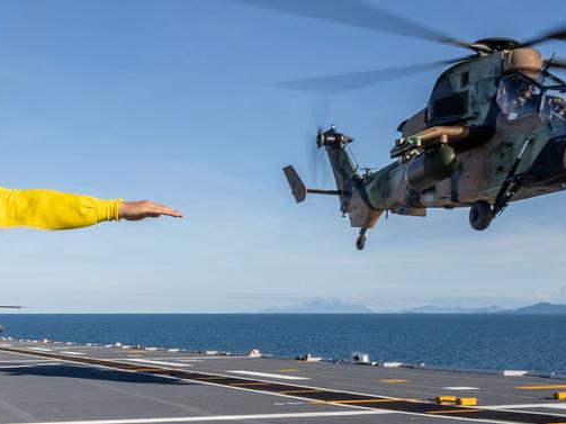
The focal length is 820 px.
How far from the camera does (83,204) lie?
11.0ft

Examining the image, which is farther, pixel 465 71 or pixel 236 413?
pixel 465 71

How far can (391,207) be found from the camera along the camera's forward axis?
22.4m

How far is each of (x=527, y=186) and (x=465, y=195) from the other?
1.72 meters

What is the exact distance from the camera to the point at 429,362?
74108 millimetres

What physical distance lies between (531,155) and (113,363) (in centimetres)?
1422

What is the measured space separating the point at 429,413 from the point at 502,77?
886 centimetres

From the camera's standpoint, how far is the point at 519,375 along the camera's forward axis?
21325mm

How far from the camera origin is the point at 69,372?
21.4 m

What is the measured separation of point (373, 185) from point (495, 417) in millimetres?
12092

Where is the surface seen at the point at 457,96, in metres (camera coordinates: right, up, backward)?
(3.88, 2.59, -19.01)

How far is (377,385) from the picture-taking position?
17.9 meters

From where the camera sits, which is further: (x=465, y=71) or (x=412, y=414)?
(x=465, y=71)

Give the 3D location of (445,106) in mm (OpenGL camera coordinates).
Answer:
(3631, 2379, -19116)

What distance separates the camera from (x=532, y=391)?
1626 centimetres

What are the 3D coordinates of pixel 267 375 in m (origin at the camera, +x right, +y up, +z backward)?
(-0.42, -4.18, -20.86)

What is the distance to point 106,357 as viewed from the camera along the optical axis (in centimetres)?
2930

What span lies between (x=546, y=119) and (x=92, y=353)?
21006 millimetres

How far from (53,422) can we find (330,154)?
1654cm

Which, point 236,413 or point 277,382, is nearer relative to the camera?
point 236,413

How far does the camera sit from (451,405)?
1296 cm
